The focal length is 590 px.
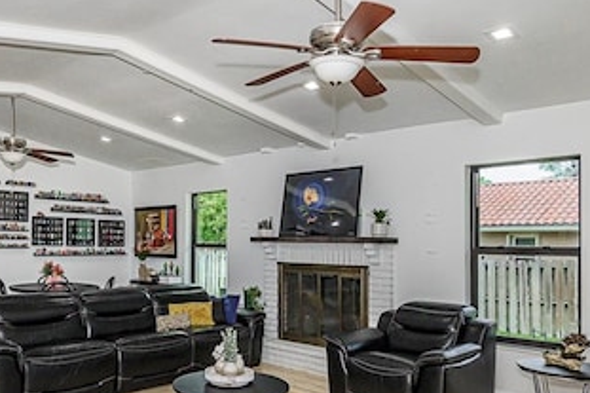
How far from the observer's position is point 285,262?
7.28 meters

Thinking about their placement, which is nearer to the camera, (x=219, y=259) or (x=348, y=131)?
(x=348, y=131)

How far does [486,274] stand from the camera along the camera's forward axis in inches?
231

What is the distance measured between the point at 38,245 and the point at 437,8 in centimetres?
696

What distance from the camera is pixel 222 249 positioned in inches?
335

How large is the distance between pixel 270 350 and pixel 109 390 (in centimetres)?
242

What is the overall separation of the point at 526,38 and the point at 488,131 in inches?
65.1

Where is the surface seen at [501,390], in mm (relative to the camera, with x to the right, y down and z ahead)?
(1868, 1792, 5557)

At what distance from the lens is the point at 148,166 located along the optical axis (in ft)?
31.0

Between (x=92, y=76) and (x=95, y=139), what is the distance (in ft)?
8.07

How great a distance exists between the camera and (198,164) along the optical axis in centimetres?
878

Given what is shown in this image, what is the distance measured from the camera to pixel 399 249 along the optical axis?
252 inches

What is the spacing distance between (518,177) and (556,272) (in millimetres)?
922

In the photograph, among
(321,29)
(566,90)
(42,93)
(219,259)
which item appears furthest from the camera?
(219,259)

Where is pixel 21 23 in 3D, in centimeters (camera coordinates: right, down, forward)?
(-206, -129, 428)

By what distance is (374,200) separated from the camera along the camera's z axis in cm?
667

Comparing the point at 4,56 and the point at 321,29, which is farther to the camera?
the point at 4,56

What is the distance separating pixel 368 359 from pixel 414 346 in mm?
488

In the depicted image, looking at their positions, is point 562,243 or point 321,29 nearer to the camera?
point 321,29

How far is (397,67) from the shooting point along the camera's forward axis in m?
5.07

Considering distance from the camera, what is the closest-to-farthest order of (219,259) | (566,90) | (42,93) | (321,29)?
1. (321,29)
2. (566,90)
3. (42,93)
4. (219,259)

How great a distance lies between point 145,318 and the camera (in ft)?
19.8

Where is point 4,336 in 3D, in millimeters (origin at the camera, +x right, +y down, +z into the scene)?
(-2610, 1260, 4898)
